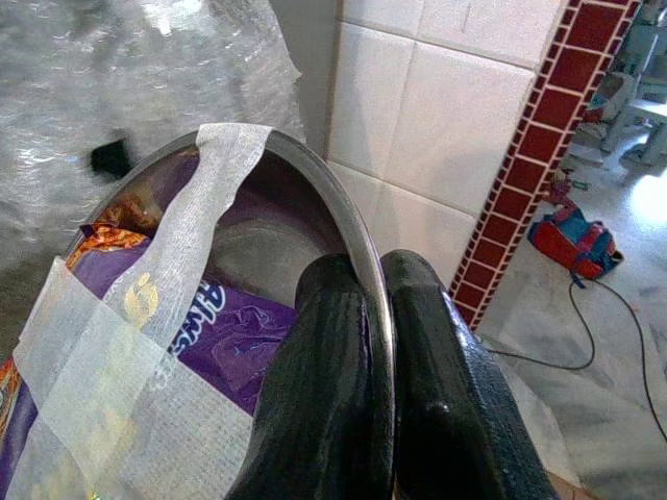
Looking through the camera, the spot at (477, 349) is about 2.6 inches away.
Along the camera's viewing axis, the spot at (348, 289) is 3.0 inches out.
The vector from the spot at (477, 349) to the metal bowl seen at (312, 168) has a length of 2.3 inches.
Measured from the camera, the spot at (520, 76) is 21.4 inches away.
